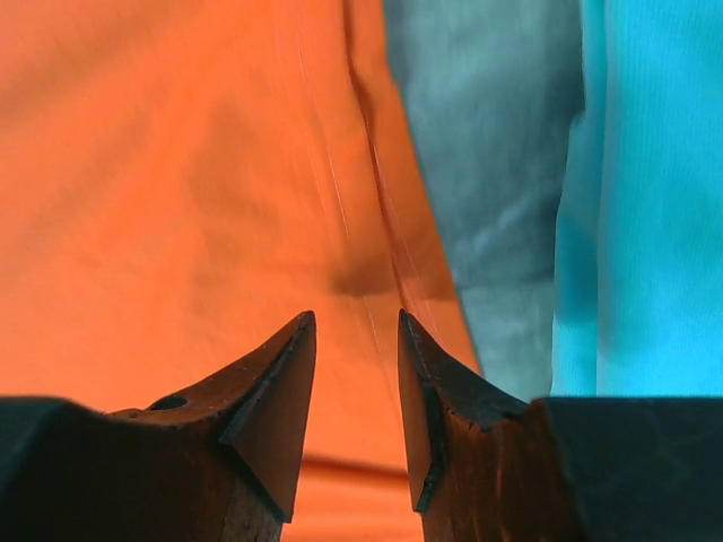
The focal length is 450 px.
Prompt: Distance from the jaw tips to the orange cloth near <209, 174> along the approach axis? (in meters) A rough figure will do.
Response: 0.03 m

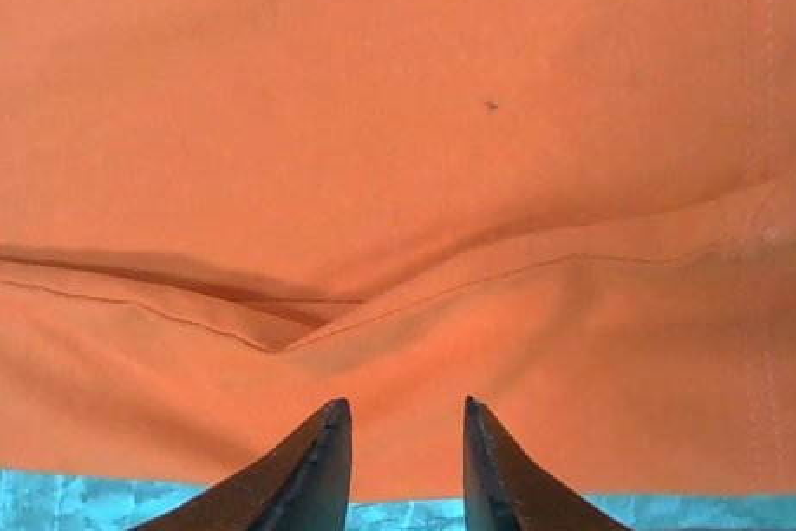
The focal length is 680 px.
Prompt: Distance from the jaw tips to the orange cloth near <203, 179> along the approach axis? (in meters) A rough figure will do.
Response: 0.11 m

